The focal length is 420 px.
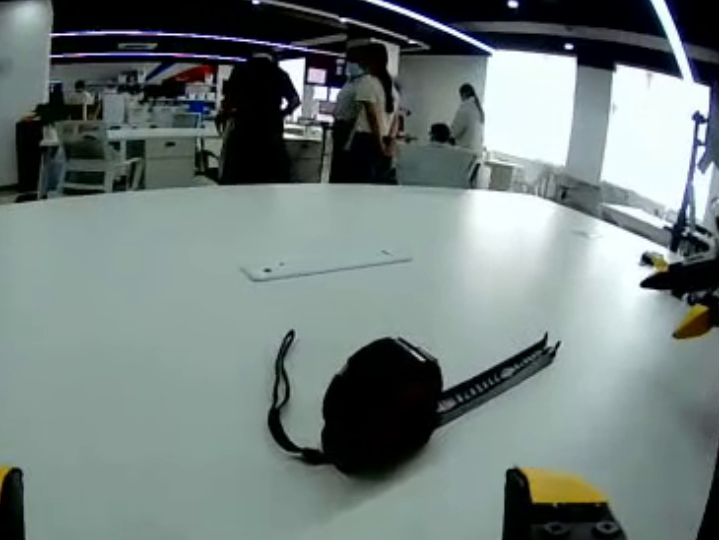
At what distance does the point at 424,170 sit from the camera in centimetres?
186.2

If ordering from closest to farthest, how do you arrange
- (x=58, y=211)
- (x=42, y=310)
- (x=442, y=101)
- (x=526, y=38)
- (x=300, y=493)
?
1. (x=300, y=493)
2. (x=42, y=310)
3. (x=58, y=211)
4. (x=526, y=38)
5. (x=442, y=101)

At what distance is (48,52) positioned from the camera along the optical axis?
3676 mm

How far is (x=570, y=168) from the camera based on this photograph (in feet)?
17.015

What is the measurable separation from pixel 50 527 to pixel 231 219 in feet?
2.222

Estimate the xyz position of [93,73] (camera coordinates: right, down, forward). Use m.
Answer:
(-4.060, -3.231, 5.101)

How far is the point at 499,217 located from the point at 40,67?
5553 mm

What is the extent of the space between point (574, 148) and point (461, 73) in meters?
2.382

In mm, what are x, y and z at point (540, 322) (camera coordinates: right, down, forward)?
(262, 71, 553)

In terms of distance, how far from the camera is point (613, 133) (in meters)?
4.597

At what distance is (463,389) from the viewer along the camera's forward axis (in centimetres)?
35.8

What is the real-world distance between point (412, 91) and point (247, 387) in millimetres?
7803

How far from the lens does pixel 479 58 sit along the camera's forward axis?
6.075 meters

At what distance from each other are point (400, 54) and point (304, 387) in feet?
26.559

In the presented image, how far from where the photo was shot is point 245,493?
0.228 meters

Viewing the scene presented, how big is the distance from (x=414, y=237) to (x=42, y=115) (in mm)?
3344

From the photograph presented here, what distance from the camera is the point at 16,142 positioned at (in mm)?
3658

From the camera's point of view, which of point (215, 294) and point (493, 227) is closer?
point (215, 294)

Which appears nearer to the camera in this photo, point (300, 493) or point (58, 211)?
point (300, 493)

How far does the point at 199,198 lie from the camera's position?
0.940m

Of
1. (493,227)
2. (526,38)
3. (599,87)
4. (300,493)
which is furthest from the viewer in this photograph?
(526,38)

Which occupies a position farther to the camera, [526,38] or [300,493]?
[526,38]

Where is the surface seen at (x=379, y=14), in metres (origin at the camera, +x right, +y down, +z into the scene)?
(0.480, -3.994, 5.691)
